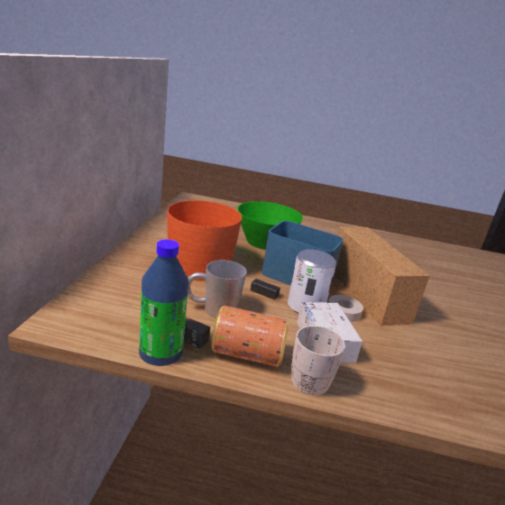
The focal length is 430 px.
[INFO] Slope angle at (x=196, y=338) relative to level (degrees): 90
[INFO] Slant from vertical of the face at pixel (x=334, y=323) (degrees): 90
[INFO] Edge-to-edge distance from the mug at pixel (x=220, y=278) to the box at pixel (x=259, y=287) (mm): 69
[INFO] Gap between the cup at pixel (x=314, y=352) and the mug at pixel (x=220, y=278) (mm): 152
